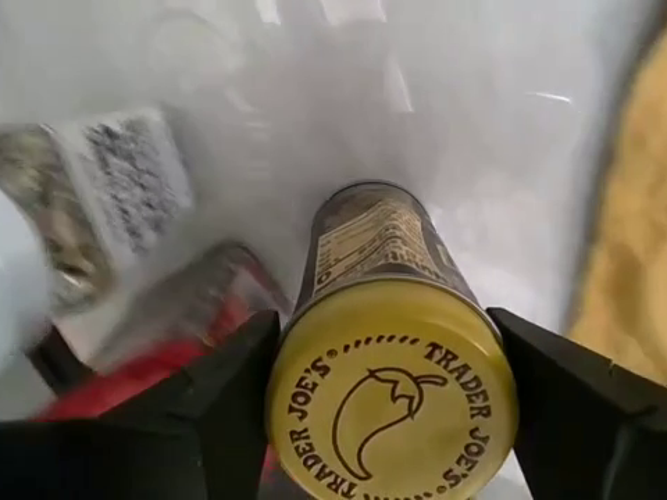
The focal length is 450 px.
Q1. Work out how far the spot at pixel (634, 100) is from the camera's viewpoint.
(A) 11 centimeters (B) 23 centimeters (C) 8 centimeters (D) 16 centimeters
A1. (D) 16 centimeters

Q2. depth of the spot at pixel (335, 99)
(A) 36 centimeters (B) 78 centimeters (C) 17 centimeters (D) 8 centimeters
A2. (C) 17 centimeters

Q3. Relative to the camera, is the spot at pixel (93, 413) nearer than the spot at pixel (364, 288)?
(A) No (B) Yes
A3. (A) No

